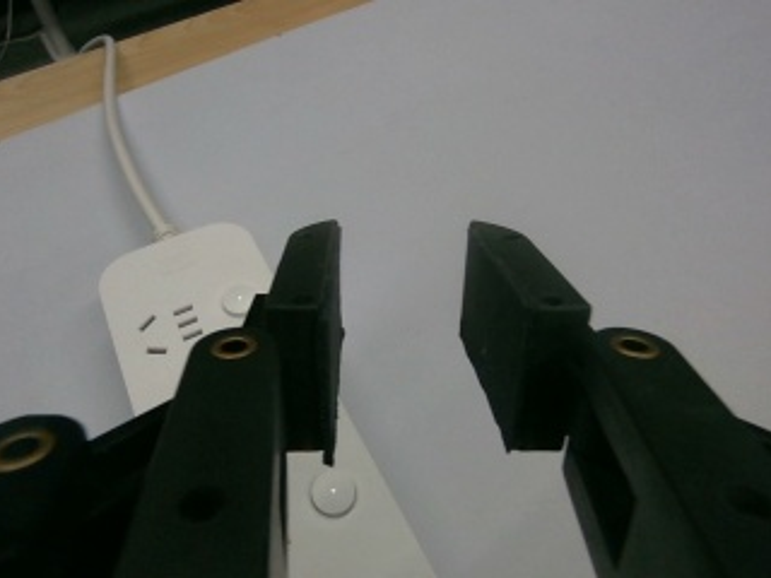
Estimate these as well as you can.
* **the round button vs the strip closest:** The round button.
